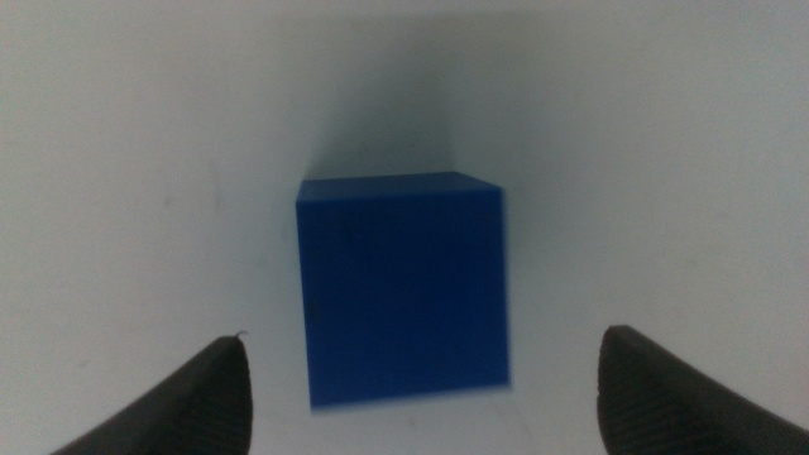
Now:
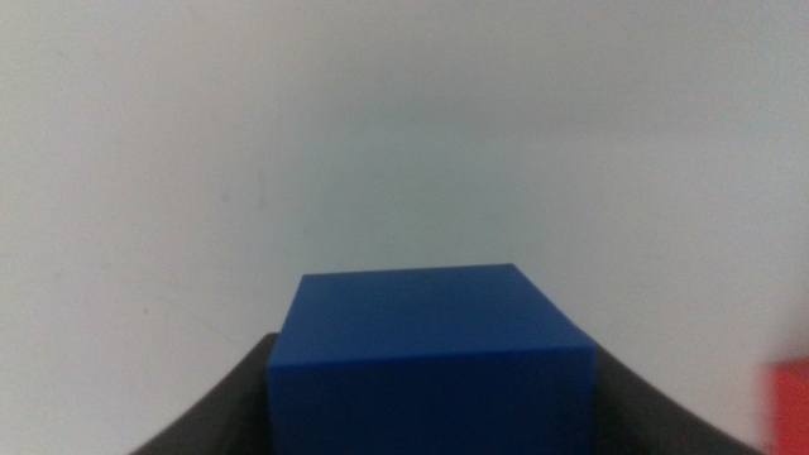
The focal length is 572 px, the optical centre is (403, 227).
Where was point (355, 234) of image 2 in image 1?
hidden
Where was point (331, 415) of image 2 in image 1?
moved
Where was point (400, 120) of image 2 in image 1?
[404, 82]
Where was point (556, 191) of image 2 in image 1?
[606, 155]
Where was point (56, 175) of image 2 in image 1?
out of view
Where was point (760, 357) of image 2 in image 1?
out of view
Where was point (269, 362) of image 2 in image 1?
on the gripper
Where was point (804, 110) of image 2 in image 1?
out of view
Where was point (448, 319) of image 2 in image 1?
on the gripper
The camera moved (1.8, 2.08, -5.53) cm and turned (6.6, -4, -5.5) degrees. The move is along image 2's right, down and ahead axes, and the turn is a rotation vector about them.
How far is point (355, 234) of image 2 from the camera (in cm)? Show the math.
Match in image 1: hidden, so can't triangulate
Estimated depth ≈ 24.0 cm
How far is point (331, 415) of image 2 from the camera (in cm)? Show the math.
Match in image 1: it moved, so can't triangulate
Estimated depth ≈ 9.5 cm
